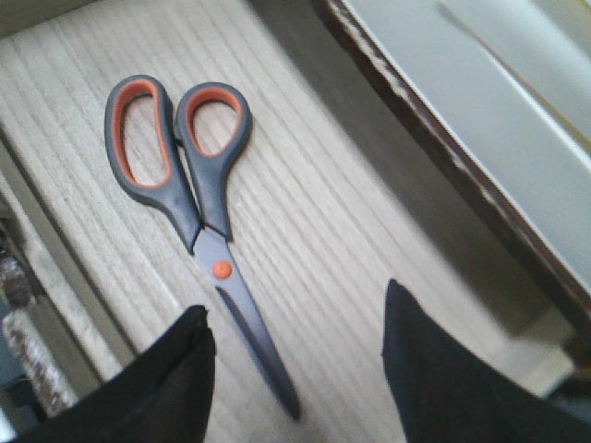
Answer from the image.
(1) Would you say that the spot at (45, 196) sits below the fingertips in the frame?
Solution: No
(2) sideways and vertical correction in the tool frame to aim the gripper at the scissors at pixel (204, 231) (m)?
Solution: Left 0.049 metres, down 0.021 metres
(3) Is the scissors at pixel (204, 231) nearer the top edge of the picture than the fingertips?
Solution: Yes
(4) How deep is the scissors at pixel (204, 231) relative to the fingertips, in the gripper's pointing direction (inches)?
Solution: Around 4.6 inches
